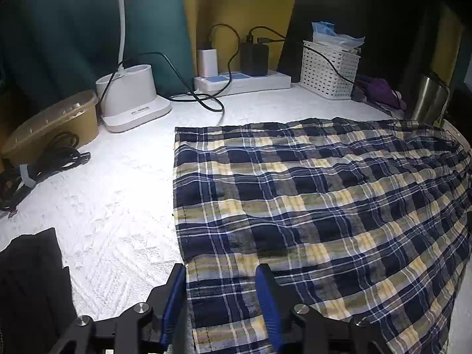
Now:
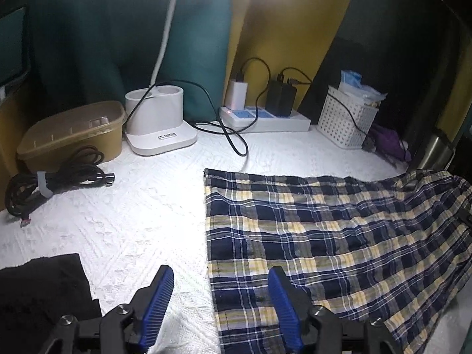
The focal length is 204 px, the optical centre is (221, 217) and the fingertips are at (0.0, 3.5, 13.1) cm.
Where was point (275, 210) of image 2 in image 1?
[251, 153]
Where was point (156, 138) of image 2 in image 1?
[130, 114]
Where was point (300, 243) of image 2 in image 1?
[281, 181]
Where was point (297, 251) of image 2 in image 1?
[278, 190]
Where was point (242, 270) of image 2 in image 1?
[212, 214]
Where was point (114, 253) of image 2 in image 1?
[85, 220]
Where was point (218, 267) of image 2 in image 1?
[185, 214]
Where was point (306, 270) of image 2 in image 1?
[291, 208]
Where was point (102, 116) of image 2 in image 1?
[74, 103]
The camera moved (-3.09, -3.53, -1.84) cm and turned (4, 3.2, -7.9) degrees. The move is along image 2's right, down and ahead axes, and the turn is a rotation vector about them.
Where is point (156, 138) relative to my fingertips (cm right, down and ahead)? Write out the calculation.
Same point in image 1: (130, 114)
Lens distortion: too large to triangulate
Estimated depth ≈ 26.4 cm
Right of the camera ≈ -9.2 cm
Down from the camera ≈ -11.4 cm
Offset = (right, down, depth) - fingertips = (-9.2, -11.4, 26.4) - (0.0, 3.5, 13.1) = (-9.2, -14.9, 13.3) cm
If I closed now, would that point be between the fingertips? no
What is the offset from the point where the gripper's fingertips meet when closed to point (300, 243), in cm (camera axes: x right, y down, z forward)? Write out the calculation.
Same point in image 1: (281, 181)
Lens distortion: small
With the camera's turn undone = (281, 181) rotated by (-4, -3.2, 7.9) degrees = (272, 203)
Shift in y = 203 - 243 = -40 px
Pixels from centre = 203 - 217 = -14 px
Depth = (focal length × move down - pixels from centre × move ahead) / shift = (204 × (-3.53) - (-14) × (-1.84)) / (-40) = (-720.12 - 25.76) / (-40) = -745.88 / (-40) = 18.6 cm
Right of the camera ≈ 7.6 cm
Down from the camera ≈ 2.5 cm
Offset = (right, down, depth) - fingertips = (7.6, 2.5, 18.6) - (0.0, 3.5, 13.1) = (7.6, -1.0, 5.5) cm
If I closed now, would that point be between the fingertips? no
